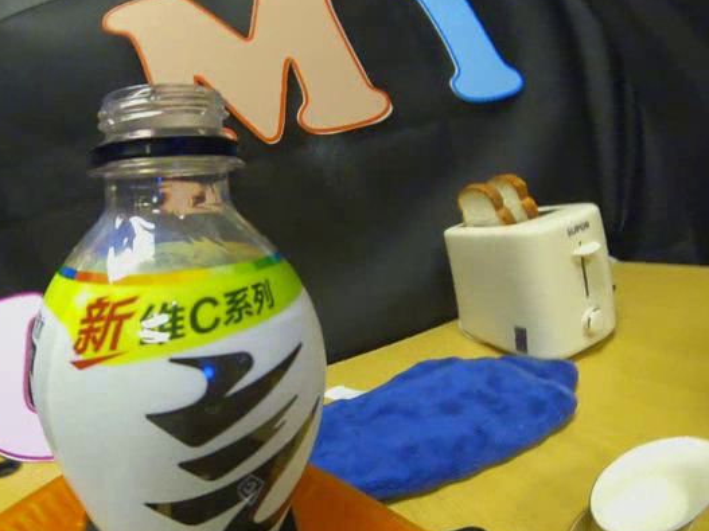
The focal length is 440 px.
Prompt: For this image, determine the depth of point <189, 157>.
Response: 79 millimetres.

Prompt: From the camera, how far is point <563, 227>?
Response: 460 millimetres.

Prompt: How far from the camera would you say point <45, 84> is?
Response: 487 millimetres.

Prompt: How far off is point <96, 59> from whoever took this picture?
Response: 504 millimetres.

